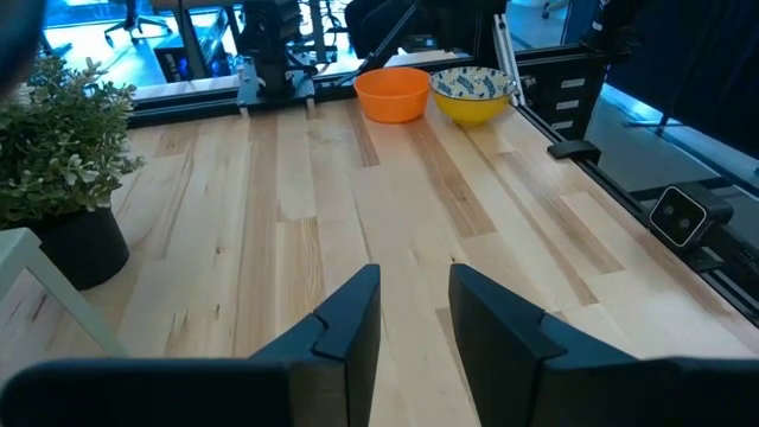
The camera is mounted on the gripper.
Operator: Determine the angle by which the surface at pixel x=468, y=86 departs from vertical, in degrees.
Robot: Approx. 54 deg
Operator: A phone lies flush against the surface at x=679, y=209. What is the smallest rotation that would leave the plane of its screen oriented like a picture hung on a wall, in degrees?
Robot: Approx. 7 deg
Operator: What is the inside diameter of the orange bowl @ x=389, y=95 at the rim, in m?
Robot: Approx. 0.11 meters
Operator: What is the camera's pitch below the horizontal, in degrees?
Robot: Approx. 40 deg
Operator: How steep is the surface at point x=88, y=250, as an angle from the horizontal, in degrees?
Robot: Approx. 76 deg
